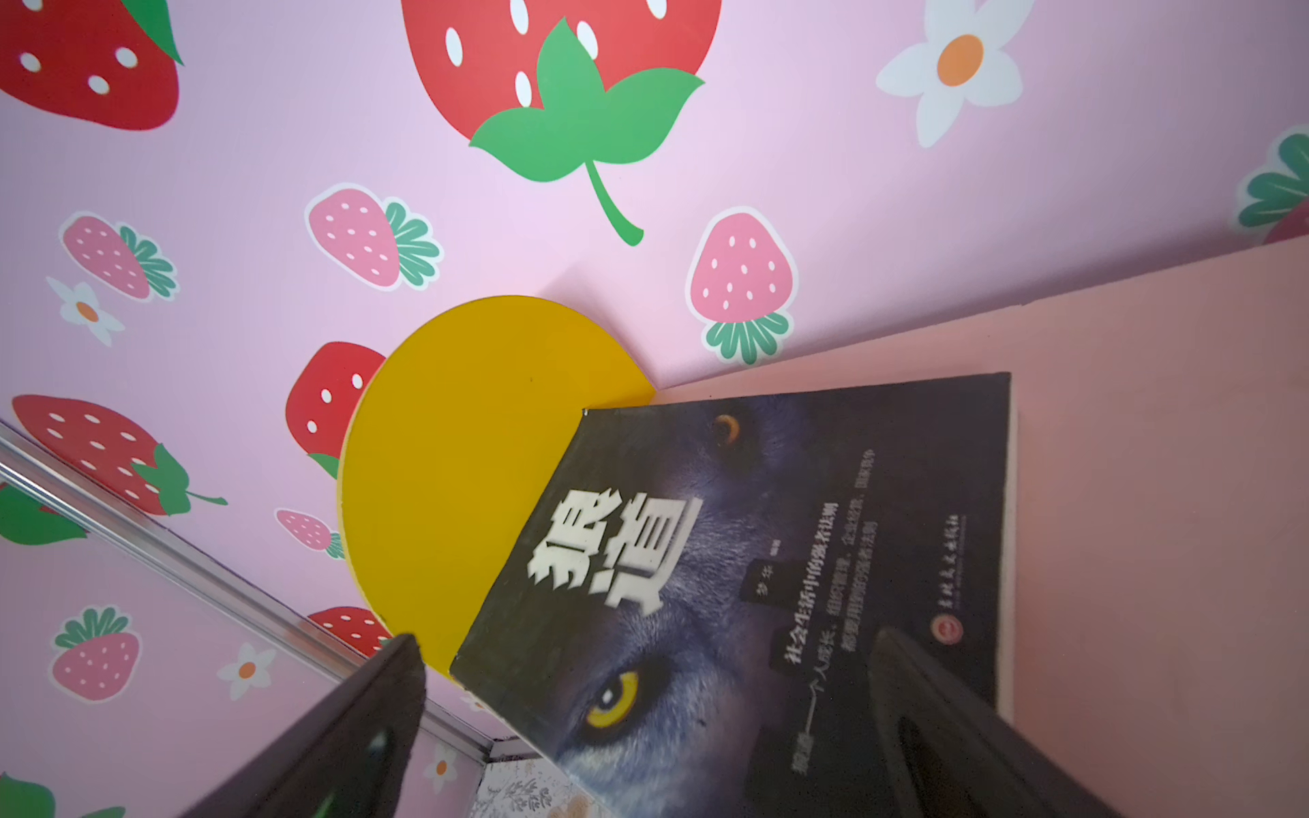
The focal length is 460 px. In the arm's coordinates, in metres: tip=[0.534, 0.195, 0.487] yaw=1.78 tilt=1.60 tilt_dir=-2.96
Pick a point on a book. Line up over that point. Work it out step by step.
Book: pixel (779, 552)
Spot straight below the gripper: (762, 780)
Gap right in the picture ≈ 0.025 m
Gap up in the picture ≈ 0.050 m
Picture right, in the arm's axes = (cos(yaw), sin(yaw)) = (cos(1.78), sin(1.78)) = (-0.208, 0.978)
Picture up, in the arm's axes = (-sin(yaw), cos(yaw)) = (-0.978, -0.208)
Move = gap right × picture right + gap up × picture up = 0.025 × (-0.208, 0.978) + 0.050 × (-0.978, -0.208) = (-0.054, 0.014) m
New position = tip + move = (0.534, 0.195) + (-0.054, 0.014) = (0.480, 0.209) m
Length of the move = √((-0.054)² + 0.014²) = 0.056 m
Lined up already (within 0.02 m)? 0.056 ≥ 0.02, so no
